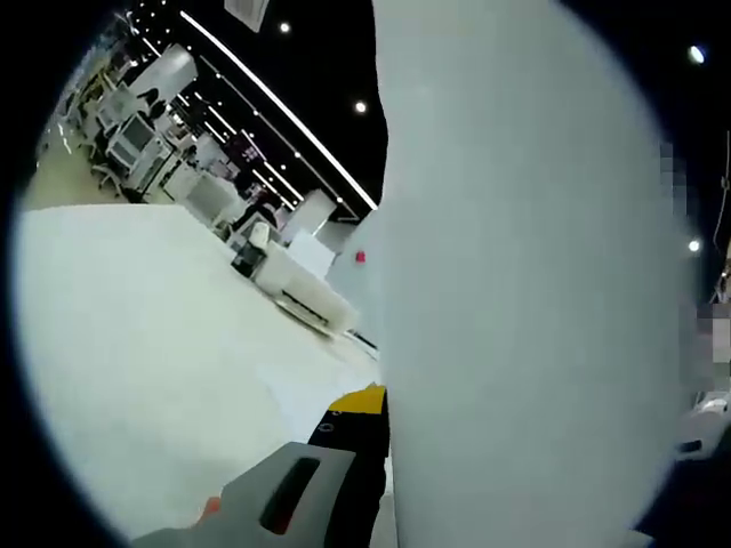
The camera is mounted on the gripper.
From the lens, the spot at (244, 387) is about 0.22 m away.
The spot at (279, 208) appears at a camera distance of 5.15 m.
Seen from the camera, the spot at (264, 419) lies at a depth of 0.19 m.
